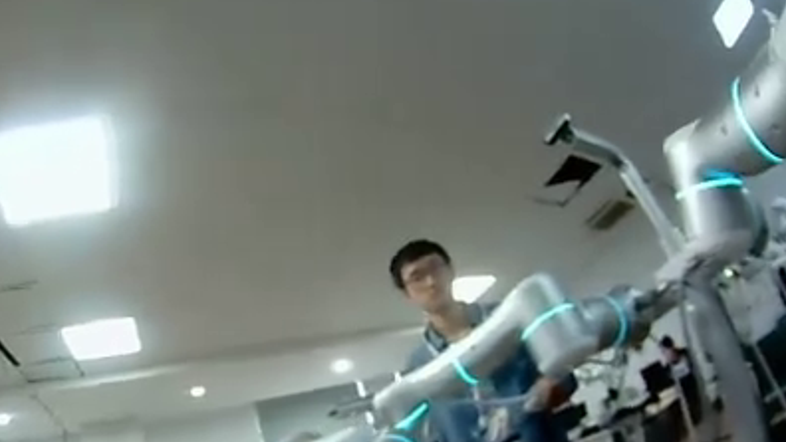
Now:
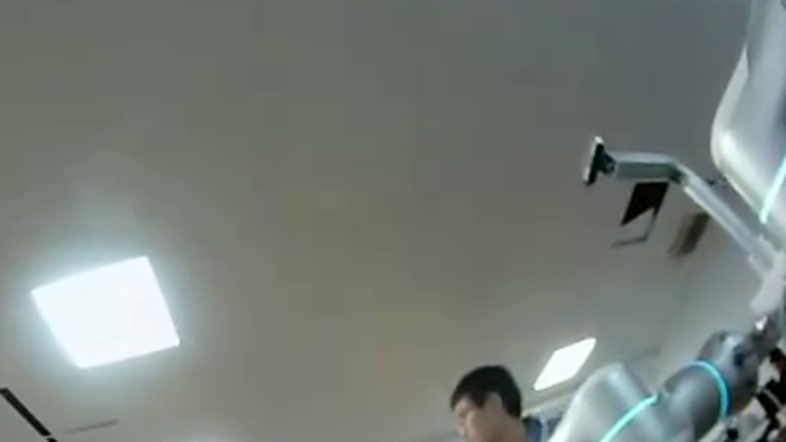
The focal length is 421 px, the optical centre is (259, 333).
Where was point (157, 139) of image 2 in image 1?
[149, 7]
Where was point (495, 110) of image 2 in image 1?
[464, 56]
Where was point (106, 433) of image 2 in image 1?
[20, 295]
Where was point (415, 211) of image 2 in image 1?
[365, 122]
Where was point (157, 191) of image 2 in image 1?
[133, 56]
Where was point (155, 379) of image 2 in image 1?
[82, 243]
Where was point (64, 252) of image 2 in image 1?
[23, 105]
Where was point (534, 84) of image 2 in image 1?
[507, 47]
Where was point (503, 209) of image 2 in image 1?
[443, 141]
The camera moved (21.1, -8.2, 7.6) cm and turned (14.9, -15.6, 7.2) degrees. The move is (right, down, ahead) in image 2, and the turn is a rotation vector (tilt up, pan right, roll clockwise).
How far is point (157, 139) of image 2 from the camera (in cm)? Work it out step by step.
Match in image 1: (149, 7)
Lens distortion: too large to triangulate
Depth: about 140.3 cm
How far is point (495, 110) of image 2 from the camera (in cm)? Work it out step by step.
Match in image 1: (464, 56)
Lens distortion: too large to triangulate
Depth: about 149.0 cm
